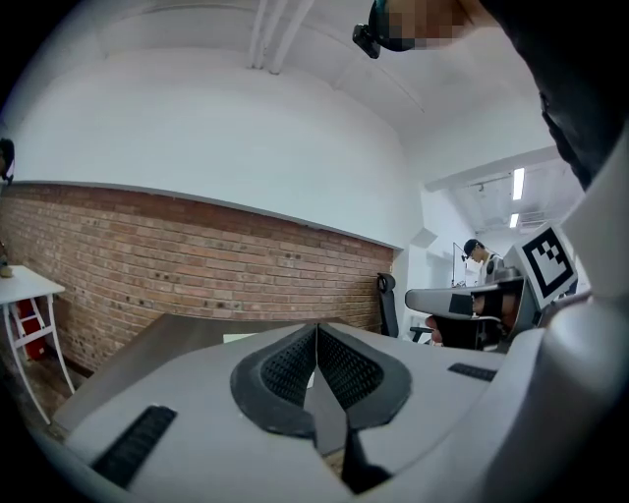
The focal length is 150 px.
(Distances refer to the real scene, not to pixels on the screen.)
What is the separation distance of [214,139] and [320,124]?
837 millimetres

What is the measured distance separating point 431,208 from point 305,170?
1.427 metres

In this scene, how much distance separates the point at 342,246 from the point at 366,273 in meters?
0.362

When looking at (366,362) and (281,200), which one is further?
(281,200)

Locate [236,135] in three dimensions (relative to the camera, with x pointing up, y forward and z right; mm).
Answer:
(718, 722, -487)

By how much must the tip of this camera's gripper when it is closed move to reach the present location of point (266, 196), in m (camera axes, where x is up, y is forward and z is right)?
(0.361, 0.695, -0.284)

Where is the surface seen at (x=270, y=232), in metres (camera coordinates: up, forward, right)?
(0.117, 0.942, -0.287)

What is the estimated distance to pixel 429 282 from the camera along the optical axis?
1683mm

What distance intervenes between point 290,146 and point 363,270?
114.7 cm

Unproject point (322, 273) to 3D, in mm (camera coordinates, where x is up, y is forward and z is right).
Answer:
(-175, 1097, 61)

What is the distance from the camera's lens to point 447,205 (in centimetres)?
222.9

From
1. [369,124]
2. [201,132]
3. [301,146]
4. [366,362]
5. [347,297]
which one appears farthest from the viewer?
[369,124]

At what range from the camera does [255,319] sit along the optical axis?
0.853 m

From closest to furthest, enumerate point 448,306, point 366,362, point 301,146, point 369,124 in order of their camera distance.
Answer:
point 366,362 < point 448,306 < point 301,146 < point 369,124

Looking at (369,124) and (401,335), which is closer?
(401,335)

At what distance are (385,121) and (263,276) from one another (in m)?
2.414

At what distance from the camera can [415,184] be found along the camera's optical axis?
4.397 feet

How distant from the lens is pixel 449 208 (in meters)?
2.281

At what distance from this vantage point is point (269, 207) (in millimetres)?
811

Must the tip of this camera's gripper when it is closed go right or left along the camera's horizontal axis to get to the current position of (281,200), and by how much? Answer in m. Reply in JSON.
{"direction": "left", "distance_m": 0.205}

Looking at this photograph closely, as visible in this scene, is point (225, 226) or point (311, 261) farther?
point (311, 261)

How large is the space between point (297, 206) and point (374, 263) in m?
0.924

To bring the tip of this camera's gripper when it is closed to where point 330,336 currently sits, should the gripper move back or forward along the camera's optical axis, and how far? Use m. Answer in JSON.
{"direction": "back", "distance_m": 0.019}

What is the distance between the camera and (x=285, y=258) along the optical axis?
978mm

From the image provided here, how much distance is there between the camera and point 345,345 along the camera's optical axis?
77 millimetres

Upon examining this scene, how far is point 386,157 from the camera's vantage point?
1391 millimetres

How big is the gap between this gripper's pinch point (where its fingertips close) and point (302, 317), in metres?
0.993
